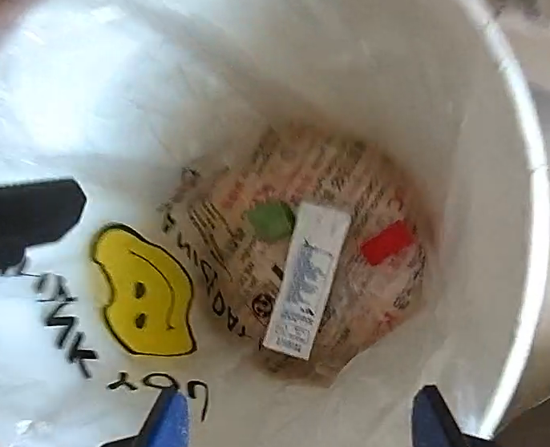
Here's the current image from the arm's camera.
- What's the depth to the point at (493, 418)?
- 12.1 cm.
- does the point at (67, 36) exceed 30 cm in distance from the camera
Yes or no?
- No.
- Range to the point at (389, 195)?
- 40.4 cm.
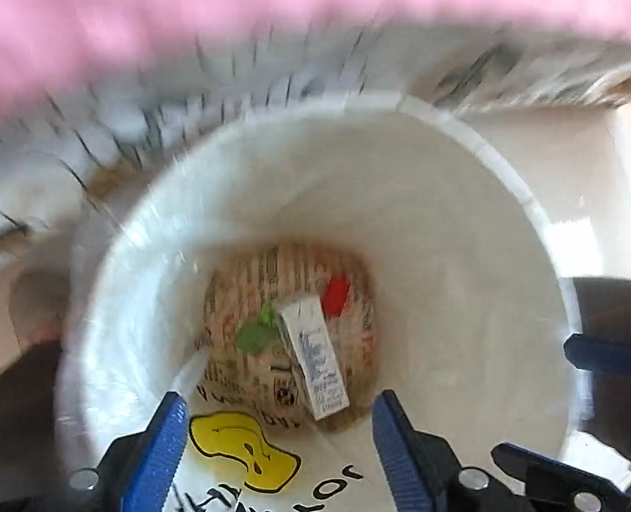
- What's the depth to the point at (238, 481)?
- 22.7 cm.
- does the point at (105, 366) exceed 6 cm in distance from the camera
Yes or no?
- Yes.
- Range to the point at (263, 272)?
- 42.4 cm.
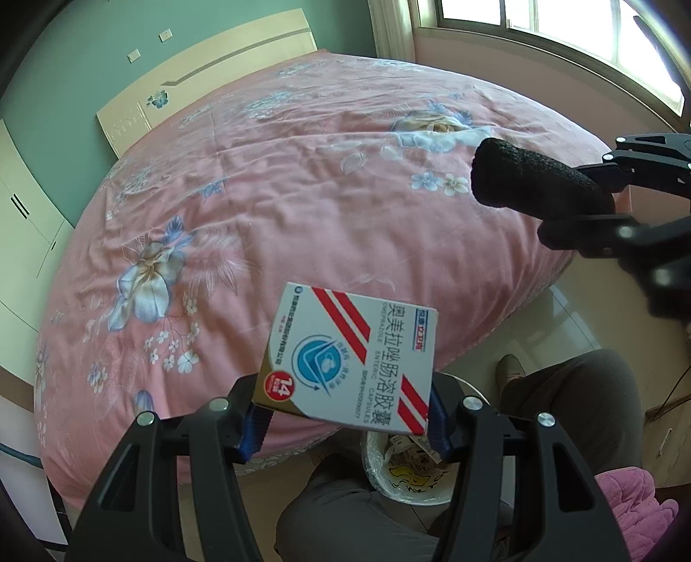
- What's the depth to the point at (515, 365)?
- 62.5 cm.
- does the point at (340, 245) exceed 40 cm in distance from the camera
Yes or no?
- No.
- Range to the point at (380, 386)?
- 7.6 cm.
